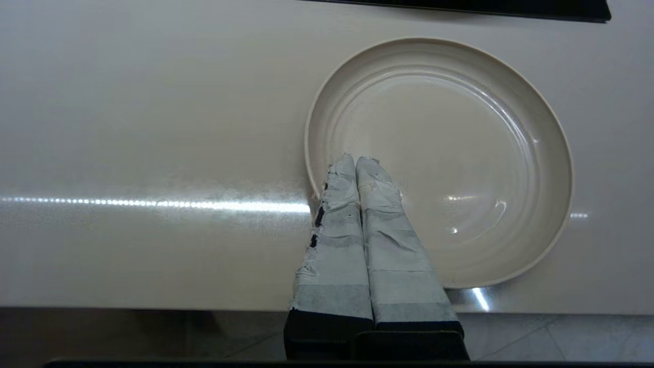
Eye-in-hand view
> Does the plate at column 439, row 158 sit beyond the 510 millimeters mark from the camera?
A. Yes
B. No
B
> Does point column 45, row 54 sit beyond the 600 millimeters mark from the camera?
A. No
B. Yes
A
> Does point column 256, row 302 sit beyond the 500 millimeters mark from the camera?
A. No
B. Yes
A
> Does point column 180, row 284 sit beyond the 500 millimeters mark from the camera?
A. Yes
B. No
B
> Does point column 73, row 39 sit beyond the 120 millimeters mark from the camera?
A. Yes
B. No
A
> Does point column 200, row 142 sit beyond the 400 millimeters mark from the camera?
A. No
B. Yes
A
